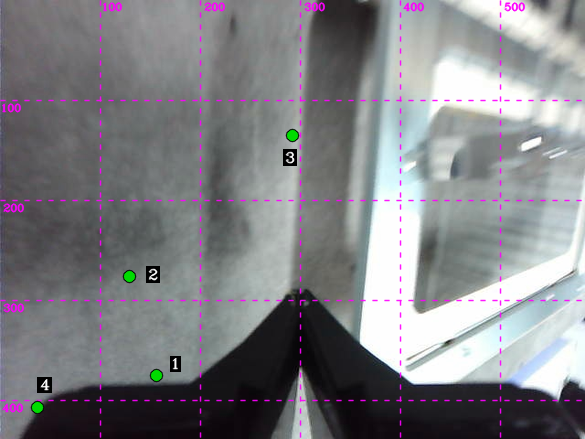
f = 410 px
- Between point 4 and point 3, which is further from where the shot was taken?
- Point 3, it's more distant.
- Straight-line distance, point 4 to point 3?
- About 5 inches, straight-line.
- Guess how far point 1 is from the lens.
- Somewhere near 6 inches.
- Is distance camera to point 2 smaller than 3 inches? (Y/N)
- N.
